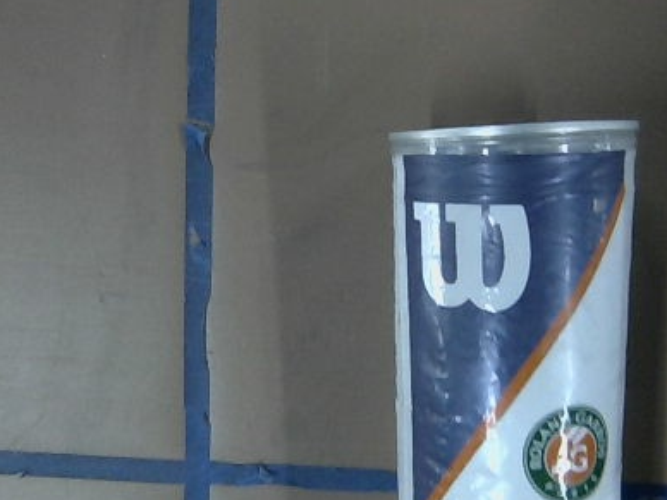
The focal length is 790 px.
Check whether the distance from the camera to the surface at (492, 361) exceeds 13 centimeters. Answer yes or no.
Yes
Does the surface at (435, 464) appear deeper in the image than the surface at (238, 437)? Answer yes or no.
No
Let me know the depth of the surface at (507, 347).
Roughly 22.7 centimeters
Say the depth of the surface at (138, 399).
Roughly 30.6 centimeters
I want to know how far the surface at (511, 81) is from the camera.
Roughly 28.8 centimeters
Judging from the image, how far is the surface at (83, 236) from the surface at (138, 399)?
Roughly 6.6 centimeters
